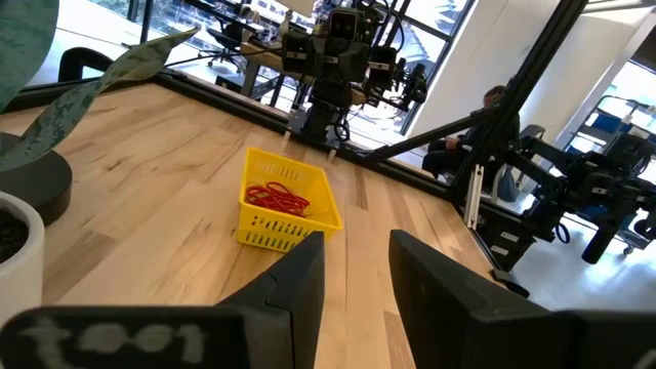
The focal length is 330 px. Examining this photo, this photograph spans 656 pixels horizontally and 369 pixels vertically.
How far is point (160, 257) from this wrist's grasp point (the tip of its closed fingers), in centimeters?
25.6

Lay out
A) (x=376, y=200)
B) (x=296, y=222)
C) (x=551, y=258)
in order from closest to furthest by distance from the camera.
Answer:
(x=296, y=222) < (x=376, y=200) < (x=551, y=258)

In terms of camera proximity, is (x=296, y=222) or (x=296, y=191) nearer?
(x=296, y=222)

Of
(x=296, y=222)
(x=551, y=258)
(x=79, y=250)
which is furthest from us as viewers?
(x=551, y=258)

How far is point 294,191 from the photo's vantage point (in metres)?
0.483

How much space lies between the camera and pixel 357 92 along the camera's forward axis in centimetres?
70.9

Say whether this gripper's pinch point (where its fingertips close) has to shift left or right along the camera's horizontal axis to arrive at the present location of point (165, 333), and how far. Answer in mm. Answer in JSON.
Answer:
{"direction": "left", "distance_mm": 28}

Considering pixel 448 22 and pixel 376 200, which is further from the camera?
pixel 448 22

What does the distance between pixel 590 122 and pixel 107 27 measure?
17.530 feet

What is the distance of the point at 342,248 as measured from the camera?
43.5 cm

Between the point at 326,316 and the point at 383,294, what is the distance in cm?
9.2

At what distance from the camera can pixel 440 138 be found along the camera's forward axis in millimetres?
749

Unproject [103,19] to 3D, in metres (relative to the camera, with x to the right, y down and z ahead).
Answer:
(-2.554, -1.890, 3.689)

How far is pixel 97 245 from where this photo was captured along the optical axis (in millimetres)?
285

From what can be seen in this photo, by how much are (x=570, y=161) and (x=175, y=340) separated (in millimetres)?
909

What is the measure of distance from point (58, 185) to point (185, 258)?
0.412 feet

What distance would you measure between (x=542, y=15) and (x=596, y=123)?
51.13 inches

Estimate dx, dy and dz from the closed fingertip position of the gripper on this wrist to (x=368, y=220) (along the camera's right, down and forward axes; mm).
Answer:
(51, 33, 424)

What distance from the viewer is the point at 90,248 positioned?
27.8 centimetres

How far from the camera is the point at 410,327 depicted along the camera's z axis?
8.8 cm

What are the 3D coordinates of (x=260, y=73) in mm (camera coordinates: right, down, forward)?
(-502, -831, 2396)

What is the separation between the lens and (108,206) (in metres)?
0.330

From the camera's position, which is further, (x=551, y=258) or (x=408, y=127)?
(x=408, y=127)

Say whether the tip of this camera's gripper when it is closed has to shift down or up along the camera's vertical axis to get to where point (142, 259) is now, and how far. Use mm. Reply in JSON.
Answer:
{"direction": "down", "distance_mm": 44}

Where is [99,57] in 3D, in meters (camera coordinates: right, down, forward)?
(-0.404, -0.229, 0.576)

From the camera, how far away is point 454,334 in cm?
6.5

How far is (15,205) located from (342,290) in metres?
0.280
